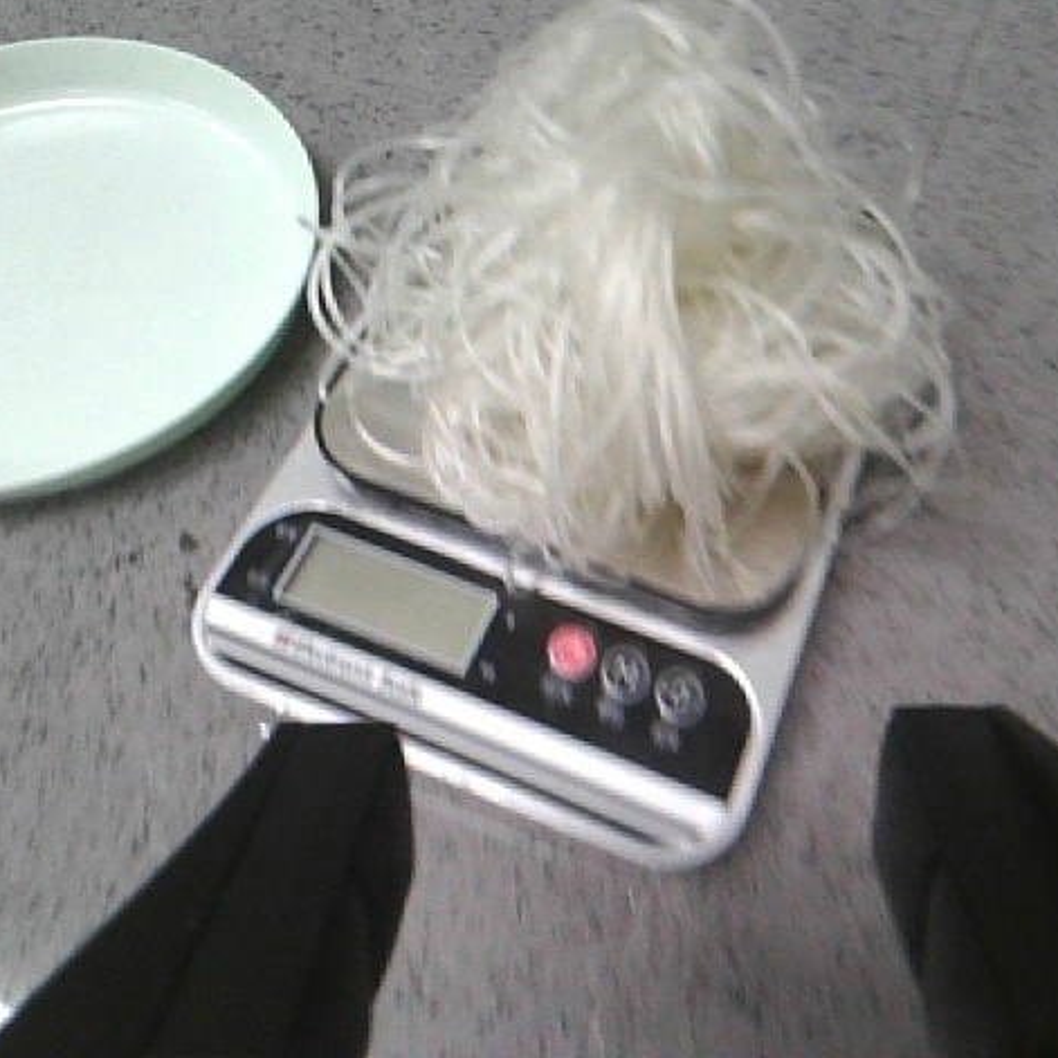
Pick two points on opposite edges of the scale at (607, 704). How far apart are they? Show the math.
Actual size ≈ 14.9 cm
Edges: (257, 503), (792, 673)
Size in the image = √((792 - 257)² + (673 - 503)²) = 561 px
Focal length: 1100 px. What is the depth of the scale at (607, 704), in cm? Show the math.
Depth = focal length × actual size / size in the image = 1100 × 14.9 / 561 = 29.2 cm
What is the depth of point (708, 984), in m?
0.26
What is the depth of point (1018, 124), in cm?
41.6
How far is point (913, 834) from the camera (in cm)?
9.8
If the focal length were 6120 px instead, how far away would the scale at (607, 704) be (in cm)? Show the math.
Depth = focal length × actual size / size in the image = 6120 × 14.9 / 561 = 162.5 cm
